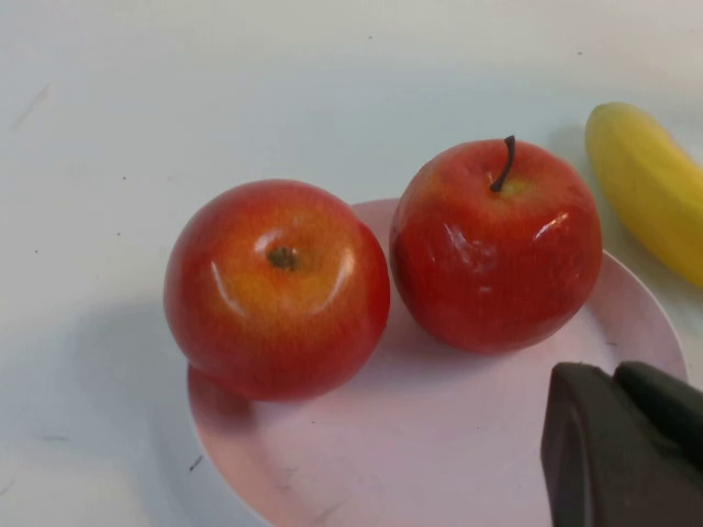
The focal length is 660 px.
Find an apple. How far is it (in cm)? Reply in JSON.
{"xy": [497, 251], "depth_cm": 18.1}
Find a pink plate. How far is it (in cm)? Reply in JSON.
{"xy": [425, 441], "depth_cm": 20.9}
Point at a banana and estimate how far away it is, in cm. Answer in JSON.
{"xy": [650, 180], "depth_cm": 25.6}
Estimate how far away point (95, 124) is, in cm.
31.1
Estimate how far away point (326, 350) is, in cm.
17.1
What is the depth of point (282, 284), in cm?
16.8
